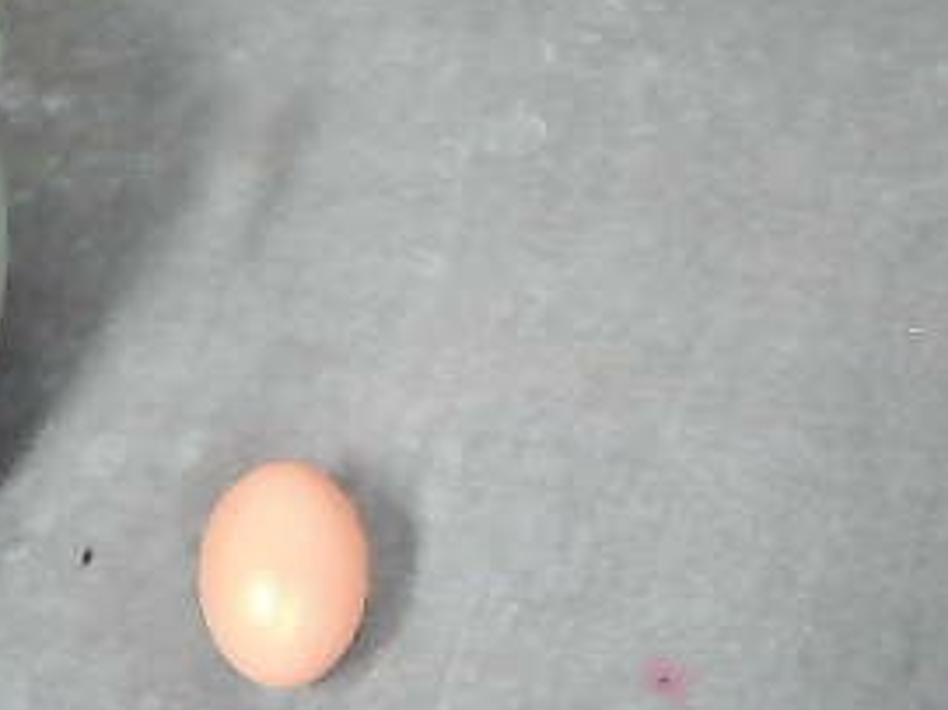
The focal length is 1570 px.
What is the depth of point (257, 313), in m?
0.457
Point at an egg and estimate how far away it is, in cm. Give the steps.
Location: (285, 575)
Edges: (285, 459), (285, 687)
Apparent size = 687 - 459 = 228 px
True size ≈ 5.8 cm
Depth = focal length * true size / apparent size = 1570 * 5.8 / 228 = 39.9 cm
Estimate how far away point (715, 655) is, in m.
0.382
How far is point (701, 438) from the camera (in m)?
0.408
